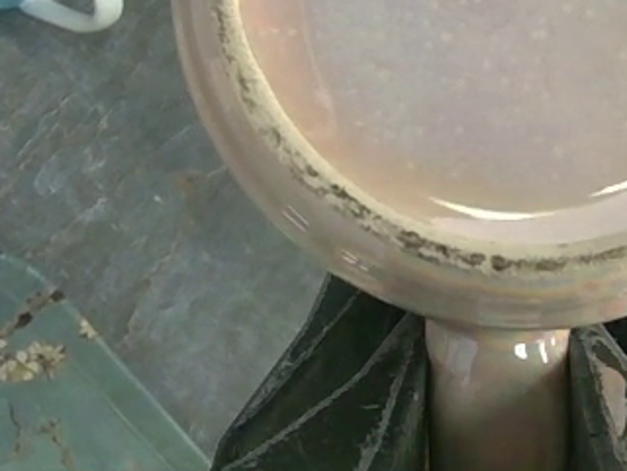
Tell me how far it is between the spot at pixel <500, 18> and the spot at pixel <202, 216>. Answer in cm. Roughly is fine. 44
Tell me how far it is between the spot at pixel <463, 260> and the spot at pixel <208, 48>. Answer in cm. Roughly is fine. 4
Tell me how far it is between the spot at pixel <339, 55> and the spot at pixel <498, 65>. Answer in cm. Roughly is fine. 2
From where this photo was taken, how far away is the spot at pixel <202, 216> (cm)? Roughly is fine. 54
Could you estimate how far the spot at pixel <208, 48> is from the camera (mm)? 106
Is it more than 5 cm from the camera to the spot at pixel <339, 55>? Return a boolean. true
